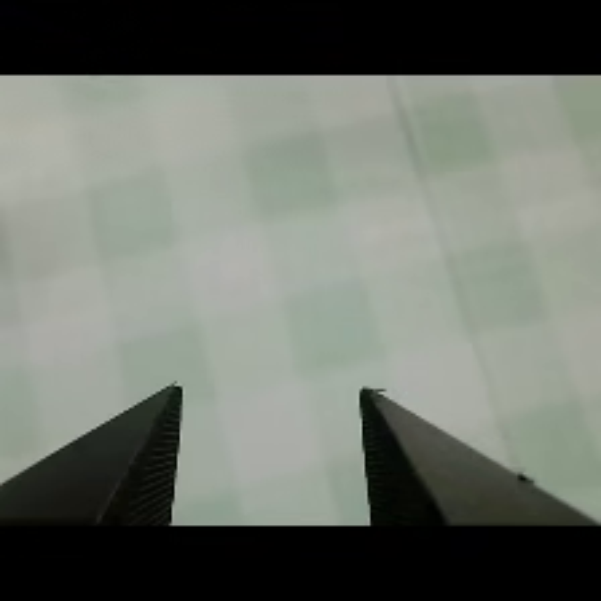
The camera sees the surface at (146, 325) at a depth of 11.8 inches.
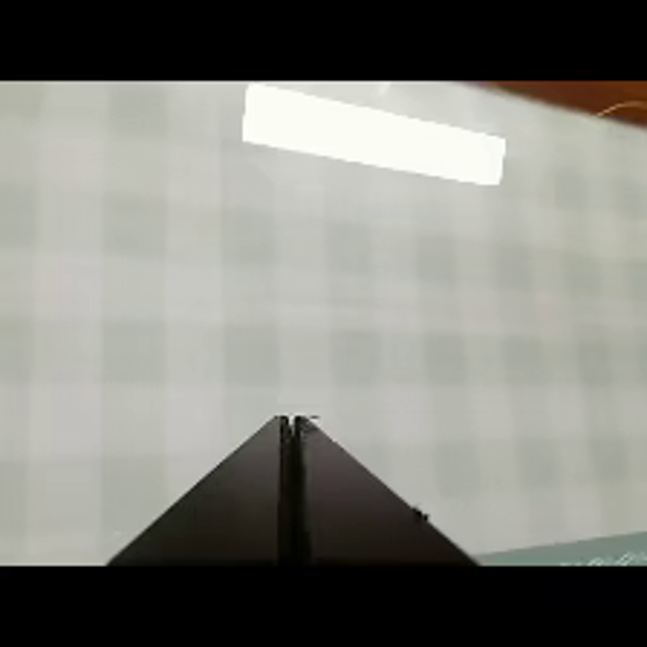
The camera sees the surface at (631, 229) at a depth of 24.8 inches.
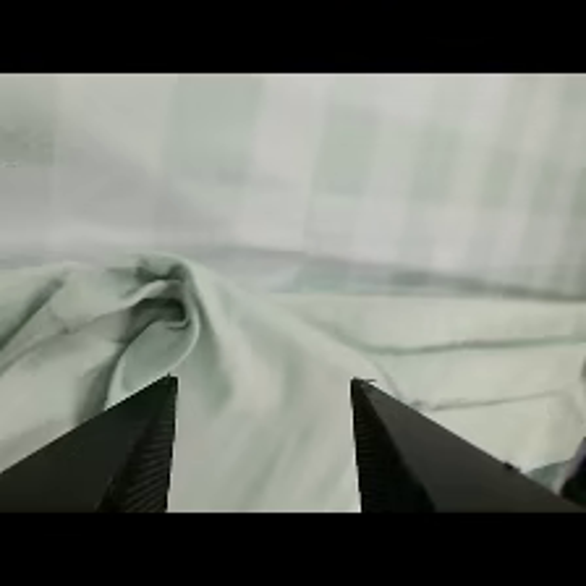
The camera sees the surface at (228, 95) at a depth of 8.9 inches.
